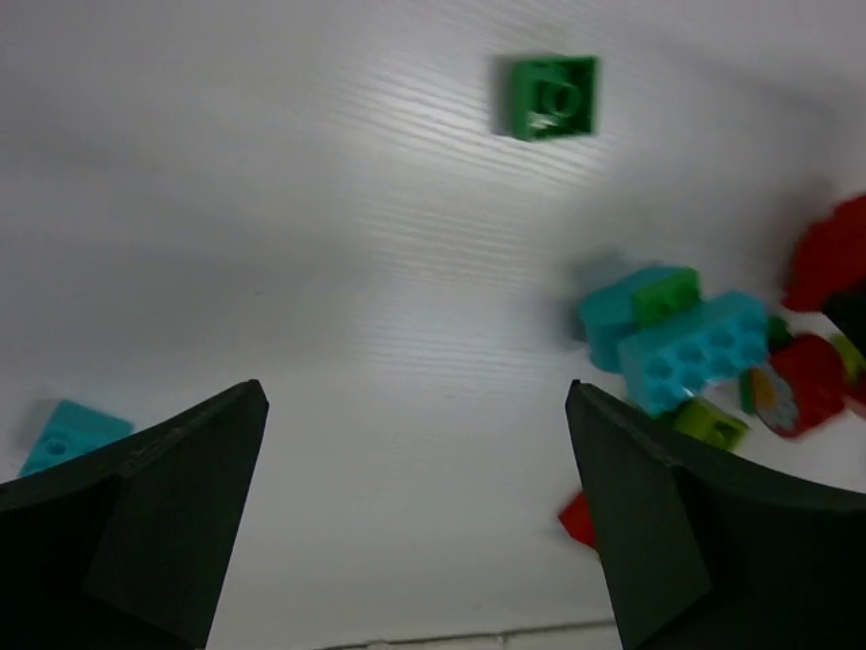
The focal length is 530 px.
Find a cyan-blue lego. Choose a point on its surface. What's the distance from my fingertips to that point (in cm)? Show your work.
Where the fingertips would meet: at (414, 391), depth ≈ 14.9 cm
Cyan-blue lego: at (711, 341), depth ≈ 23.2 cm
Ahead = object depth - fingertip depth = 23.2 - 14.9 = 8.3 cm
Right of the fingertips ≈ 12.7 cm
Down from the fingertips ≈ -1.1 cm
Total distance = √(ahead² + right² + down²) = √(8.3² + 12.7² + (-1.1)²) = 15.2 cm
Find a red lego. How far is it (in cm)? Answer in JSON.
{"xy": [828, 263], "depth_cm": 29.2}
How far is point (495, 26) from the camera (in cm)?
21.7
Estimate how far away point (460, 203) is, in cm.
24.4
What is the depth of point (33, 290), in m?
0.21
